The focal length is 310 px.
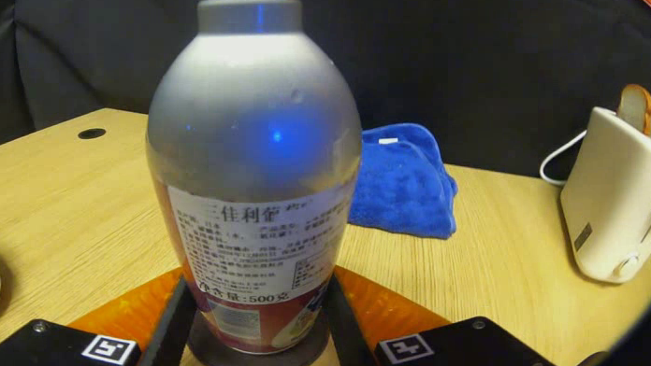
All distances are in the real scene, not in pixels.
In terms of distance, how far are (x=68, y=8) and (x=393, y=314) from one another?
766mm

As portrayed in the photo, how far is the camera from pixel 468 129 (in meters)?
0.405

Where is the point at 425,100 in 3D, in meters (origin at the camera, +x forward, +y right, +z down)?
(0.391, 0.143, -0.123)

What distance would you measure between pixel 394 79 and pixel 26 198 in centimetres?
51.1

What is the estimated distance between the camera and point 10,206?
0.207 m

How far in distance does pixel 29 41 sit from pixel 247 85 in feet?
2.736

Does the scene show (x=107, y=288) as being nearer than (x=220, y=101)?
No

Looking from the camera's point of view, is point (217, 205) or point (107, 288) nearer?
point (217, 205)

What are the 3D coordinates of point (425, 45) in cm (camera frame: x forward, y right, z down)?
(34.1, 13.9, -19.2)

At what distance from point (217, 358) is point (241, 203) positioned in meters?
0.139

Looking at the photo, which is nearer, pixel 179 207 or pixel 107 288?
pixel 179 207

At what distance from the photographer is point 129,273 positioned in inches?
7.66

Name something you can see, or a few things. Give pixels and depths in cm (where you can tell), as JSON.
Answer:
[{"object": "silver water bottle", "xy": [253, 127]}, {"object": "dark round coaster", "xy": [258, 363], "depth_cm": 14.3}, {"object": "white toaster", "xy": [618, 200]}]

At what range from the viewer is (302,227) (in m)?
0.082

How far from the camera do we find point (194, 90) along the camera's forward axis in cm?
6.3

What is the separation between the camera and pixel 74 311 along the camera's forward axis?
0.472ft

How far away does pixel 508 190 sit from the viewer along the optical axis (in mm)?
395

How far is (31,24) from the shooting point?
367mm
